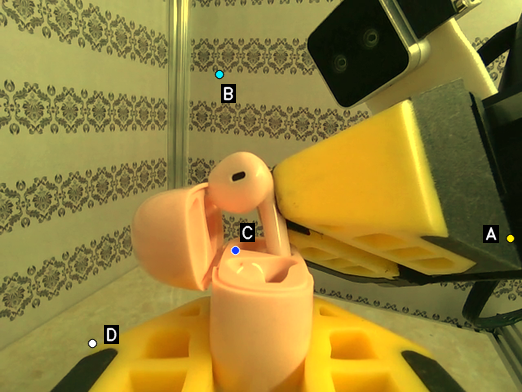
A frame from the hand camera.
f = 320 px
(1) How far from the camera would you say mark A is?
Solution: about 86 mm
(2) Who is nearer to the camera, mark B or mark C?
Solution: mark C
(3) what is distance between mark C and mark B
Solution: about 705 mm
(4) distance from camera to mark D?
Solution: about 478 mm
